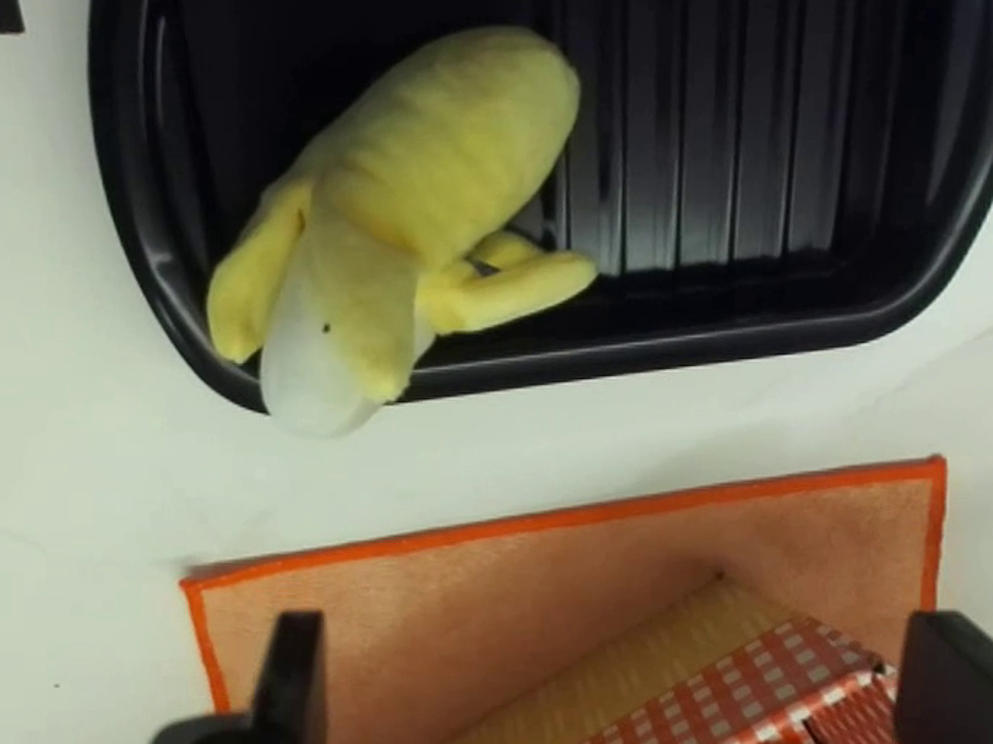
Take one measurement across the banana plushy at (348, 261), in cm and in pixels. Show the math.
Physical size: about 11.6 cm
Opposite edges: (213, 343), (574, 126)
Size in pixels = sqrt((574 - 213)^2 + (343 - 126)^2) = 421 px
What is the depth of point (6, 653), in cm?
38.7
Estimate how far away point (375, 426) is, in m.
0.358
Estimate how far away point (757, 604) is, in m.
0.359
